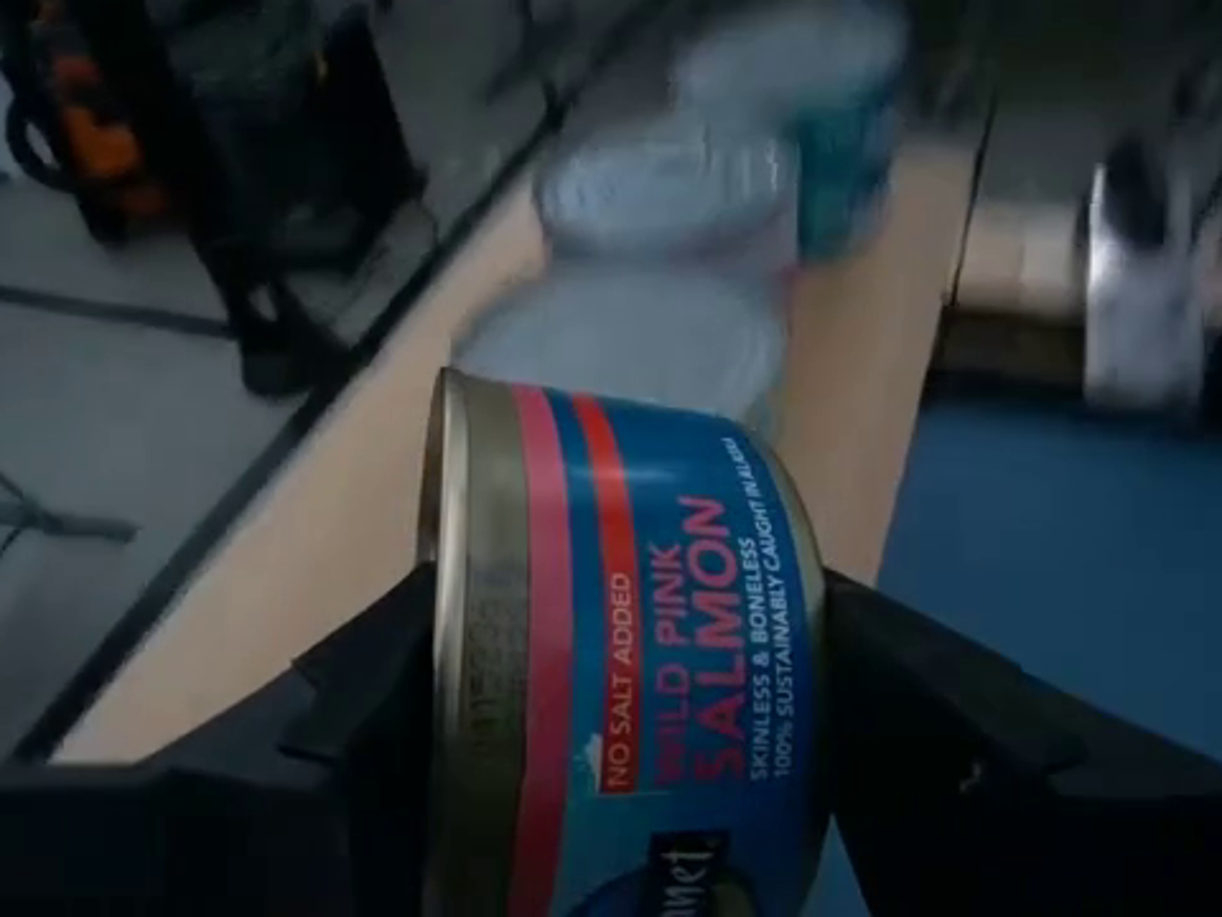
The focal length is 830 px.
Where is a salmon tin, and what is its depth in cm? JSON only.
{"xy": [617, 536], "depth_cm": 8.8}
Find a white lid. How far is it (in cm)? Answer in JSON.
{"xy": [658, 334], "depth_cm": 19.7}
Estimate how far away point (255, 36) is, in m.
2.088
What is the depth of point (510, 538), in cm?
8.5
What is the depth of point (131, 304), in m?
2.336
